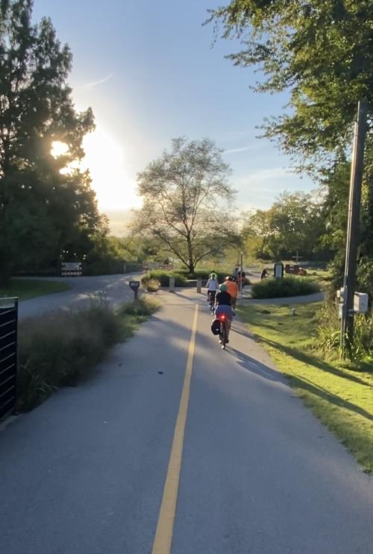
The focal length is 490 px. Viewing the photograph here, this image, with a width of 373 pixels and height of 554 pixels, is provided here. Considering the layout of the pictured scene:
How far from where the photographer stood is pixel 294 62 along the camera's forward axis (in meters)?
16.7

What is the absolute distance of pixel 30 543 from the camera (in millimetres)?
3488

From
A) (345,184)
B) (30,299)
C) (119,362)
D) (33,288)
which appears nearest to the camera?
(119,362)

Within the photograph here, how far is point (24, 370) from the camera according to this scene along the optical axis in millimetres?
7469

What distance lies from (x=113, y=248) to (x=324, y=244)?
54972 mm

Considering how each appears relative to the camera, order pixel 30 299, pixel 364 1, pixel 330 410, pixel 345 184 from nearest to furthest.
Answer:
pixel 330 410
pixel 364 1
pixel 345 184
pixel 30 299

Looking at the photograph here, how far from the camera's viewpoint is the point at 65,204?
126 feet

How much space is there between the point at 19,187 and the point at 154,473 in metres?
34.0

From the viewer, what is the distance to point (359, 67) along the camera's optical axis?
42.9 feet

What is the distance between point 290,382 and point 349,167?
12.0 meters

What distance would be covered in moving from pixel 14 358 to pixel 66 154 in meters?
36.8

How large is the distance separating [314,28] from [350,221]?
5.75 metres

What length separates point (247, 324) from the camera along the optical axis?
1944 cm

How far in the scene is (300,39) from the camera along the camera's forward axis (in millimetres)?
14484

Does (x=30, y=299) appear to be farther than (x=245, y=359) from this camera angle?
Yes

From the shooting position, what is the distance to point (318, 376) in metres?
10.0

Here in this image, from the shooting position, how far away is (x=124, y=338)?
13.5 m

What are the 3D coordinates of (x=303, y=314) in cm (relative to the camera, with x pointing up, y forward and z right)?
(-176, 2300, 554)

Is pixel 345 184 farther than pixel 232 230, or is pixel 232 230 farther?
pixel 232 230

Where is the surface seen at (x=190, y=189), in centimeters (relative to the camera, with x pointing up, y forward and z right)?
(968, 5406, 45)

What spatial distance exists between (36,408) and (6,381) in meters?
0.85

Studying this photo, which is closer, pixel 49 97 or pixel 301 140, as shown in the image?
pixel 301 140

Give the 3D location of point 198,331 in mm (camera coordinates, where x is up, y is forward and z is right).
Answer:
(-1857, 16625, 394)
